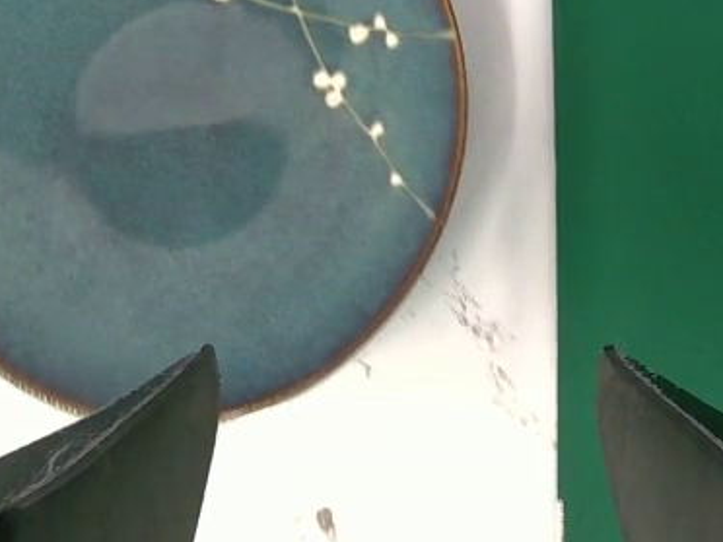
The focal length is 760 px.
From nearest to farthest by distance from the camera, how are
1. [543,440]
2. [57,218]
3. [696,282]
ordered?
[696,282], [543,440], [57,218]

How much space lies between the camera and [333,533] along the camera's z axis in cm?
29.6

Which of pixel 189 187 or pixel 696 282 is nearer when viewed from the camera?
pixel 696 282

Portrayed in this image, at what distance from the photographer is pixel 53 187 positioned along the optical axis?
0.301m

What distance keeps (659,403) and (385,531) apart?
0.664 ft

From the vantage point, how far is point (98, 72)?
0.970 feet

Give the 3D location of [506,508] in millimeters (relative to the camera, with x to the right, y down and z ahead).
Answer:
(55, 89, 283)

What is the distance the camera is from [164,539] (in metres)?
0.119

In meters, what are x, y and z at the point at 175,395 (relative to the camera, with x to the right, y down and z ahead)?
(-0.030, 0.020, 0.126)

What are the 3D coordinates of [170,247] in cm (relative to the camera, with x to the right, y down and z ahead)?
(-7.1, -0.9, 29.1)

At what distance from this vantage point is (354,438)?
29.4 cm

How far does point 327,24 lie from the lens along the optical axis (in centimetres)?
27.2

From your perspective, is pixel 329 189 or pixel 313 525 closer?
pixel 329 189

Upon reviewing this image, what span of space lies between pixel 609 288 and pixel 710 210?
0.043m

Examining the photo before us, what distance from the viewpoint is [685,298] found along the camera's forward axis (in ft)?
0.838

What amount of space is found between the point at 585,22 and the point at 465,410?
0.150m

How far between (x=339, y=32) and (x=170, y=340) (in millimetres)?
127

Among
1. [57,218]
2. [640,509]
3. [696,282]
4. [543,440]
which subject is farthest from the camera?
[57,218]

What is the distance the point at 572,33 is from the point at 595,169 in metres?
0.051

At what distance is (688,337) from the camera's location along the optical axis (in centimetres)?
25.5

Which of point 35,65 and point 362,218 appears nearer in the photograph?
point 362,218

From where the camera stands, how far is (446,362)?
28.7 centimetres
